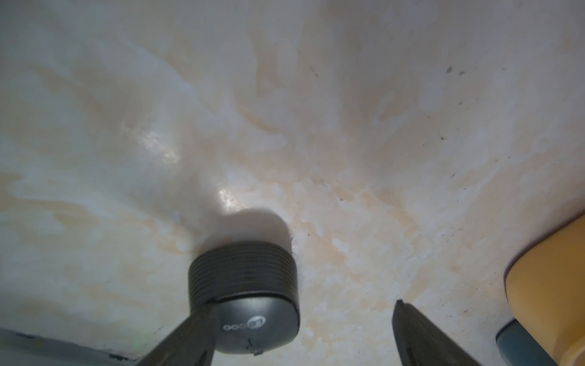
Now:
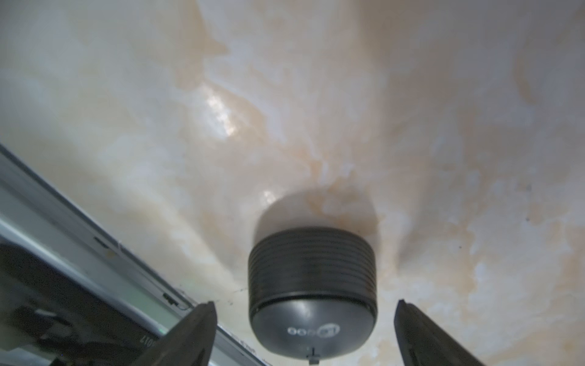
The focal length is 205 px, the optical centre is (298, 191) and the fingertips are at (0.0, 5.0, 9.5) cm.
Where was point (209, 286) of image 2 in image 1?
[127, 337]
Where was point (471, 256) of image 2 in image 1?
[323, 237]
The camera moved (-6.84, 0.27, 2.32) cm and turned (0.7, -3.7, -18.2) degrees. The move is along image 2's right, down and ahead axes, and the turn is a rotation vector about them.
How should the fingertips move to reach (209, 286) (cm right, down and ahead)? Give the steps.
Same point in image 1: (127, 337)
Lens distortion: small
With the camera's turn undone = (127, 337) rotated by (-0.7, 3.7, 18.2) degrees = (112, 277)
Shift in x = 112 - 209 = -97 px
Pixels from centre = 112 - 298 = -186 px
Depth = (focal length * move right - pixels from centre * move ahead) / shift = (205 * (-6.84) - (-186) * 2.32) / (-97) = (-1402.2 - (-431.52)) / (-97) = -970.68 / (-97) = 10.0 cm
Right of the camera ~ -4.3 cm
Down from the camera ~ 4.3 cm
From the fingertips = (right, down, depth) - fingertips = (-4.3, 4.3, 10.0) - (0.0, 5.0, 9.5) = (-4.3, -0.7, 0.5) cm
Is that point where the fingertips would close? maybe
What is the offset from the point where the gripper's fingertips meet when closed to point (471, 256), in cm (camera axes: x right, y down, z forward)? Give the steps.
Same point in image 1: (323, 237)
Lens distortion: small
With the camera's turn undone = (323, 237) rotated by (-0.7, 3.7, 18.2) degrees = (320, 248)
Shift in x = 320 - 471 = -151 px
Pixels from centre = 320 - 298 = 22 px
Depth = (focal length * move right - pixels from centre * move ahead) / shift = (205 * (-6.84) - 22 * 2.32) / (-151) = (-1402.2 - 51.04) / (-151) = -1453.24 / (-151) = 9.6 cm
Right of the camera ~ 8.1 cm
Down from the camera ~ 2.8 cm
From the fingertips = (right, down, depth) - fingertips = (8.1, 2.8, 9.6) - (0.0, 5.0, 9.5) = (8.1, -2.2, 0.1) cm
Is that point where the fingertips would close? no
